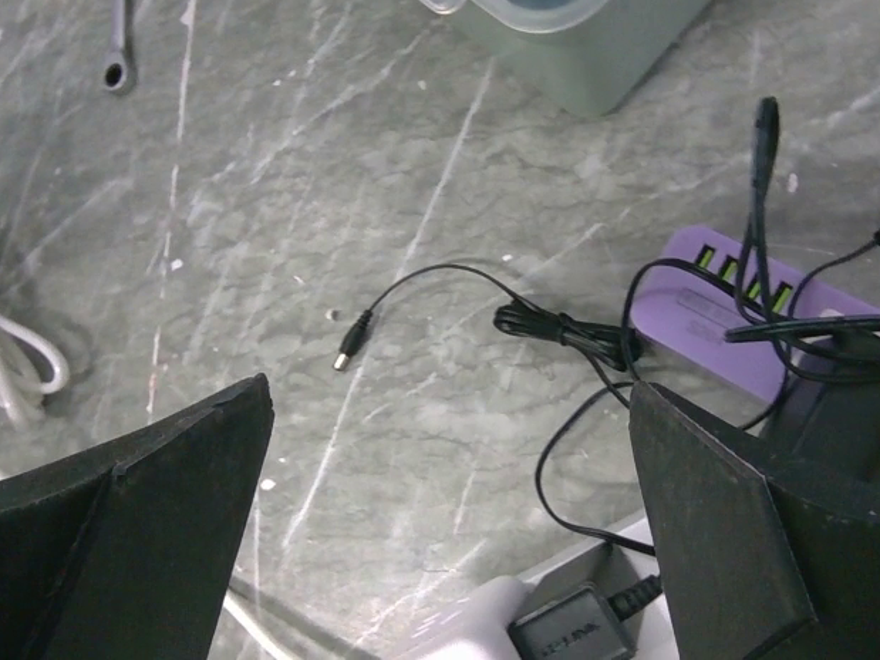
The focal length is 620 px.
> The purple USB hub at (683, 315) is how far from the camera? Tell me briefly.
Estimated at 23.9 cm.
> Tell me whether the purple USB hub at (683, 315) is left or right of the end effector. Tell me briefly.
Pretty sure it's right.
